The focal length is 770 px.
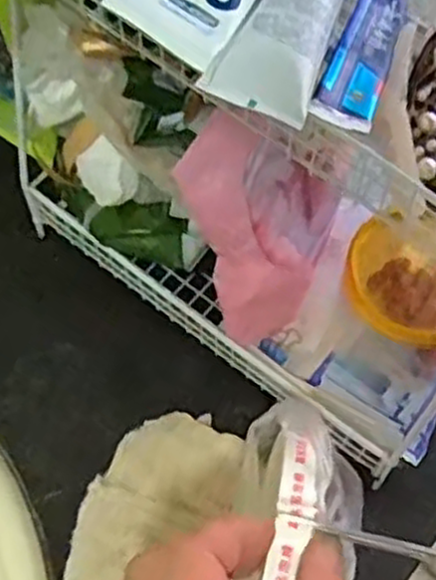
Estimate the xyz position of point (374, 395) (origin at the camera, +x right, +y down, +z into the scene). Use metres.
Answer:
(0.097, 0.065, 0.468)

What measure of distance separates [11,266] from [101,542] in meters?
0.21

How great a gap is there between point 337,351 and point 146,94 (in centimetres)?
18.6

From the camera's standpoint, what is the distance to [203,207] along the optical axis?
1.357 feet

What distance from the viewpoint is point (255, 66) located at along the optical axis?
1.108 ft

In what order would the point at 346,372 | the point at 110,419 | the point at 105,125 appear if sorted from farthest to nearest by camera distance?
the point at 110,419, the point at 346,372, the point at 105,125

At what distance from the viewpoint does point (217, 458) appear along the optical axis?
18.62 inches

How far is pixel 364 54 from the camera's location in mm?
374

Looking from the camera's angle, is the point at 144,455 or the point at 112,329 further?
the point at 112,329

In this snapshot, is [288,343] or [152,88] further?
[288,343]

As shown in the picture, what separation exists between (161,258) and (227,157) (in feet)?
0.33

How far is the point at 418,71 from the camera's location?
39.7cm

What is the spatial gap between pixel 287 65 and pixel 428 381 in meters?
0.22

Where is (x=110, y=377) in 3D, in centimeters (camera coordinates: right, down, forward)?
(-7.4, 6.2, 54.1)

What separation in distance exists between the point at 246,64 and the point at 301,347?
0.20 m

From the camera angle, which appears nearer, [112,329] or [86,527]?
[86,527]

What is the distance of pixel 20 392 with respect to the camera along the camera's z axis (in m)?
0.54

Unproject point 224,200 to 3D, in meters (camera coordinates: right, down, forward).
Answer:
(0.004, -0.046, 0.416)

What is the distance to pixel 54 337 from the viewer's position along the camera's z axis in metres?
0.55

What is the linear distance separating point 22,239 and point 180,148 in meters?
0.19

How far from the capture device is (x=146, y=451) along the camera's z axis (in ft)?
1.57

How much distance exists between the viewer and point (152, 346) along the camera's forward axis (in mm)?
543

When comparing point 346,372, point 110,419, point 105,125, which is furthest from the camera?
point 110,419
